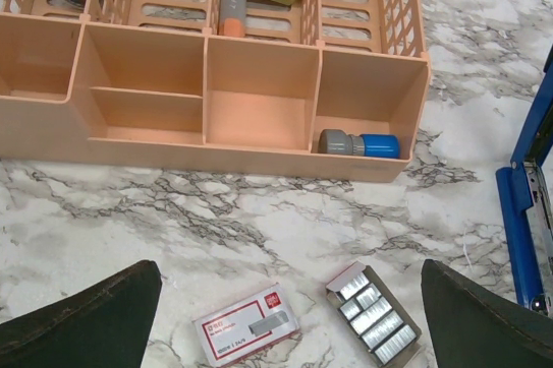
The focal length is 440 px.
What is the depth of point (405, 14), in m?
0.381
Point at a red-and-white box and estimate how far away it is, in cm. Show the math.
Pixel: (238, 330)
Edges: (203, 346), (289, 308)
Apparent size = sqrt((289 - 203)^2 + (346 - 308)^2) = 94 px
Real size ≈ 6.6 cm
Distance from the camera = focal length * real size / apparent size = 440 * 6.6 / 94 = 30.9 cm
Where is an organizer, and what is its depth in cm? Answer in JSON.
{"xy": [118, 110], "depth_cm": 33.0}
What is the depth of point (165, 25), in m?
0.403
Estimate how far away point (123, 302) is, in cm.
11.8
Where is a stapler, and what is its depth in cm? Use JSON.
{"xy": [542, 280], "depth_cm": 36.3}
